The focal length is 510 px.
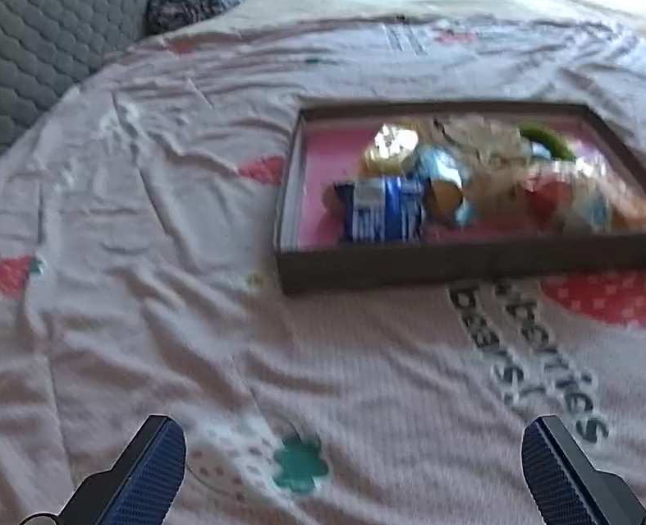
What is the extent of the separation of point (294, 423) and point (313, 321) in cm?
7.5

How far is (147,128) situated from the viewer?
1.885ft

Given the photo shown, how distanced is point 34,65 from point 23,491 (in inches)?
27.61

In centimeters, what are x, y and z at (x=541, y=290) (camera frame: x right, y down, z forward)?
(13.9, 1.7, 30.1)

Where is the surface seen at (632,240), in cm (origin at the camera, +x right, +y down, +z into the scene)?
(20.8, -1.7, 29.7)

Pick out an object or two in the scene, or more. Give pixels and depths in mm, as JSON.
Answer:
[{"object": "blue packet", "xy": [379, 208], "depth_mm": 331}, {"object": "strawberry-print sheet", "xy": [366, 379], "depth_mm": 270}, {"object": "strawberry-print bedsheet", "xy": [137, 248], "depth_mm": 385}, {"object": "shallow dark-rimmed tray", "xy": [472, 266], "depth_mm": 313}]

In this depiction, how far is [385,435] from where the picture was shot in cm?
24.1

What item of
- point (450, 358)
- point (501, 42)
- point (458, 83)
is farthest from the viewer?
point (501, 42)

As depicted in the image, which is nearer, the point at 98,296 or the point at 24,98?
the point at 98,296

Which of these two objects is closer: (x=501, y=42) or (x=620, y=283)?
(x=620, y=283)

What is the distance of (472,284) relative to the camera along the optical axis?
1.025ft

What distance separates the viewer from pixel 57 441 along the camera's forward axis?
0.241 m

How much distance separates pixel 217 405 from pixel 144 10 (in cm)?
103.0

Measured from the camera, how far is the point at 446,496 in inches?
8.23

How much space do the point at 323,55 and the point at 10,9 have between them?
0.508 m

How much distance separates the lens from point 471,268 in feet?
1.026

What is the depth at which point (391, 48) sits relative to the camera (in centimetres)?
71.8

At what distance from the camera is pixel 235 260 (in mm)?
367
